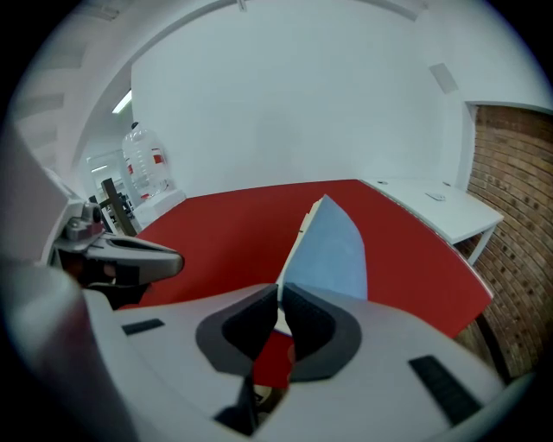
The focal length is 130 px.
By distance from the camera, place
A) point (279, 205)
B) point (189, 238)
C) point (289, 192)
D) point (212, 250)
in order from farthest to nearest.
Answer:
1. point (289, 192)
2. point (279, 205)
3. point (189, 238)
4. point (212, 250)

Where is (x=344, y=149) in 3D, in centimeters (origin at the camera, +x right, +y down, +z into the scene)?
(36.3, -39.8, 64.4)

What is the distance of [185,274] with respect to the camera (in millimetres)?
255

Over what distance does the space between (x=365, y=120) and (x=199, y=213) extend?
1.011 meters

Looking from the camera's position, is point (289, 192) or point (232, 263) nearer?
point (232, 263)

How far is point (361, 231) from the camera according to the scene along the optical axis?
0.308 metres

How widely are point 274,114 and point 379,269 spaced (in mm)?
791

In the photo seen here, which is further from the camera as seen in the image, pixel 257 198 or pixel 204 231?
pixel 257 198

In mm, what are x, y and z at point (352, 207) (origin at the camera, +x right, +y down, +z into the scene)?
(252, -43, 422)

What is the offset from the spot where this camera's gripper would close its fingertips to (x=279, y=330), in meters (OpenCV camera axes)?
(0.006, 0.101, 0.043)

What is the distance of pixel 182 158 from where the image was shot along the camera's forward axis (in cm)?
71.4

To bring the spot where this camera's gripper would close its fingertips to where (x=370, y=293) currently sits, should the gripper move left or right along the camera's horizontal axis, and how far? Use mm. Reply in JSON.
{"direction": "right", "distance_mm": 154}

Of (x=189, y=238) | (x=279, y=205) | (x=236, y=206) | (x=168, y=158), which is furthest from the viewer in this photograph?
(x=168, y=158)

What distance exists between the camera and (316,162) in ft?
2.285

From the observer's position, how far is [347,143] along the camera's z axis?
2.050 feet

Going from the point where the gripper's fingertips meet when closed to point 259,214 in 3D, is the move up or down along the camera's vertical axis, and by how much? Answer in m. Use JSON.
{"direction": "up", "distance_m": 0.072}

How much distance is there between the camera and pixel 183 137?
64.7 centimetres

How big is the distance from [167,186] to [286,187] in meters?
0.859

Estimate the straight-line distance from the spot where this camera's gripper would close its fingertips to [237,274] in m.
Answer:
0.174

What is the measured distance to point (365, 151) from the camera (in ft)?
2.068

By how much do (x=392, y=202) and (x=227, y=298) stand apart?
1.958 ft

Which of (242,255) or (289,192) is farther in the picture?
(289,192)

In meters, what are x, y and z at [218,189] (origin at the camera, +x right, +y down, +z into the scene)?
(-0.417, -0.205, 0.815)

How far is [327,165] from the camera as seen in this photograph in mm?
698

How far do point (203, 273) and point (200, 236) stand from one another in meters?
0.176

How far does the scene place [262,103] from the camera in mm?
554

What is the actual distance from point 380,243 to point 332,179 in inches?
22.29
